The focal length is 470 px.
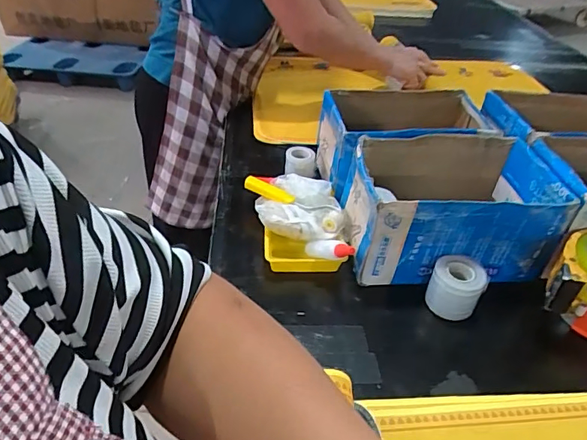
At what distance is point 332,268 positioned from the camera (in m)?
0.675

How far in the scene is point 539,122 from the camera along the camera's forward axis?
2.954 feet

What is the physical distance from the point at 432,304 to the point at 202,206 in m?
0.720

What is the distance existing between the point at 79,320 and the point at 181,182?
90.4 centimetres

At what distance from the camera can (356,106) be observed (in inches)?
33.09

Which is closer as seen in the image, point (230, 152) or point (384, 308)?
point (384, 308)

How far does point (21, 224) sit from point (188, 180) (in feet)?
3.022

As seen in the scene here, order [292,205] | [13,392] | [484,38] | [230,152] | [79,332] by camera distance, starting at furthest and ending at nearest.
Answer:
[484,38]
[230,152]
[292,205]
[79,332]
[13,392]

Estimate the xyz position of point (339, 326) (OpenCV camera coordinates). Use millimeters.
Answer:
(61, 140, 614)

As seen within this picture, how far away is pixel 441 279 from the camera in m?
0.618

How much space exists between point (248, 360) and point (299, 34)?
2.694ft

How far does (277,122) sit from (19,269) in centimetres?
87.6

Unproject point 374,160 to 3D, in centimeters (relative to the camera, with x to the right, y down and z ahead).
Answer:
(12.7, -9.3, 72.7)

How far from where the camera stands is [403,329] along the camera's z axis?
638mm

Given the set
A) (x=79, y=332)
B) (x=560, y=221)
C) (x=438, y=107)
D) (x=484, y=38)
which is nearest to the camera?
(x=79, y=332)

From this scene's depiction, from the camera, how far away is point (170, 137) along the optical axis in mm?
1049

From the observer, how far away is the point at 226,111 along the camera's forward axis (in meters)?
1.052

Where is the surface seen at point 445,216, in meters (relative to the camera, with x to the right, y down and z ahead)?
(0.191, -0.004, 0.588)

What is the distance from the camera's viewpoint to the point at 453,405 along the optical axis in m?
0.528

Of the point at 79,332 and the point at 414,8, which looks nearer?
the point at 79,332

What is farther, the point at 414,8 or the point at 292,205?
the point at 414,8

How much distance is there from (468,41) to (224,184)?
1.185m

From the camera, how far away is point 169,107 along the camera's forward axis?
3.350 ft
